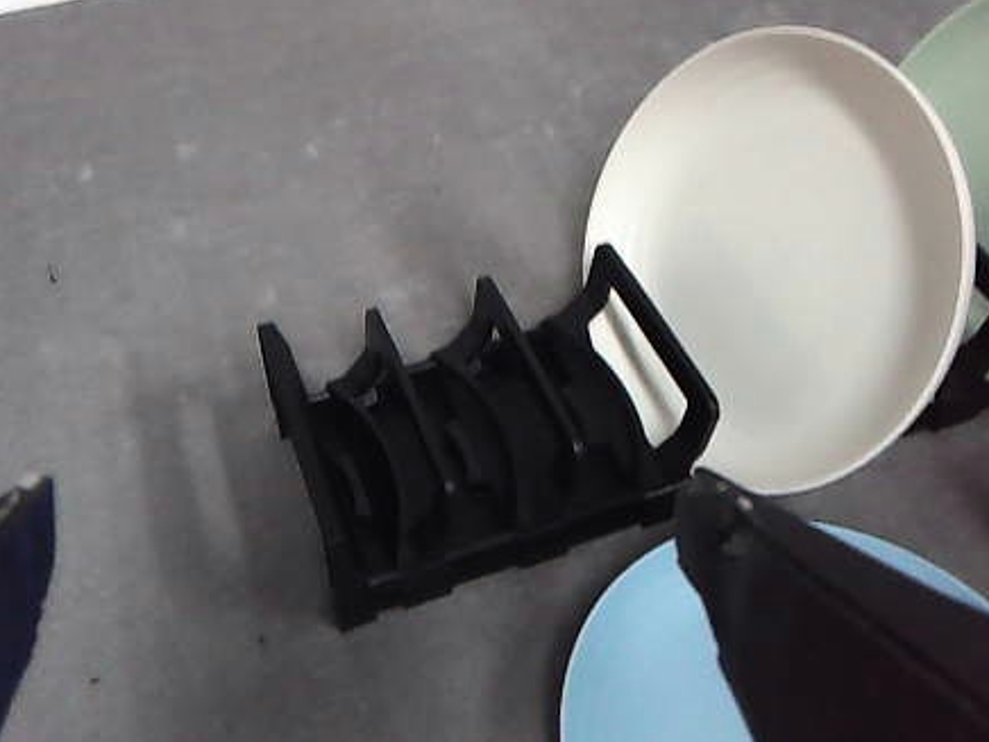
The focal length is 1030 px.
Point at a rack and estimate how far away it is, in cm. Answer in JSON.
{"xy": [477, 443], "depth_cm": 49.7}
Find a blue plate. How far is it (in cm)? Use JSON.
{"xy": [672, 715], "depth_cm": 42.5}
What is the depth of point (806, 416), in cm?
44.1
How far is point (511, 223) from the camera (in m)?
0.619
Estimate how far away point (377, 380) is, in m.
0.503
